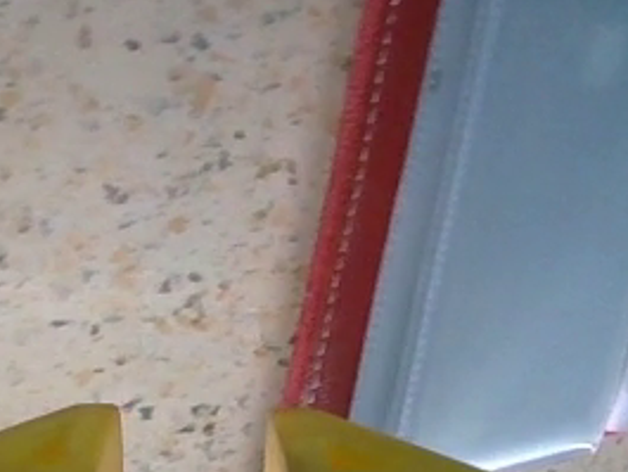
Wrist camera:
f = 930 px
Give me the range from the camera to point (159, 152). In cm, please. Leave out the unit.
Answer: 12.7
Compute the depth of point (479, 356) in camera coordinates. In cm, please. Leave out the unit.
Answer: 16.8
Work out how far point (190, 141) is from the camera's viewpoint. In cm, please. Leave out the unit.
Answer: 13.0
How far is point (95, 1) from where the picture was taken? In cm, please. Leave out the unit.
Answer: 11.3
Checking: how far is point (233, 397) from my camera right now? In cm, please. Leave out the unit.
Answer: 15.4
how far point (233, 397) from point (479, 356)
In cm, please. Leave out the unit.
Answer: 4.4
How much distance separates the camera from point (325, 43)? In cm, please. Leave out the unit.
Answer: 13.6
